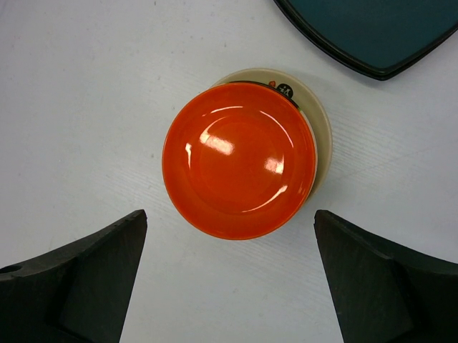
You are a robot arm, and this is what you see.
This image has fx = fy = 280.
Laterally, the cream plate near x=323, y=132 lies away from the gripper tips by 9 cm right.
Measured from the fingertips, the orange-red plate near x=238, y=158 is 12 cm away.
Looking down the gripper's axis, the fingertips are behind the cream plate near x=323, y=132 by 11 cm.
